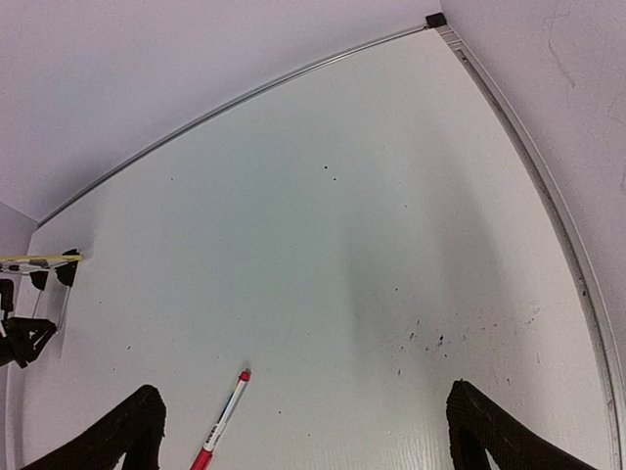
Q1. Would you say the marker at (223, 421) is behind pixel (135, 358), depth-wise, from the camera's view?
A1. No

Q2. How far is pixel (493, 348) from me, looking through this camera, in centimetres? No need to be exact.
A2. Roughly 24cm.

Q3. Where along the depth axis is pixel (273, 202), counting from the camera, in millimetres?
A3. Roughly 401mm.

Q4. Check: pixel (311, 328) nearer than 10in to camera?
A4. No

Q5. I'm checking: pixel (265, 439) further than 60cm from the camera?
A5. No

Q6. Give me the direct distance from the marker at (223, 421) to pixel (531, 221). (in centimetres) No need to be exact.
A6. Straight line: 36cm.

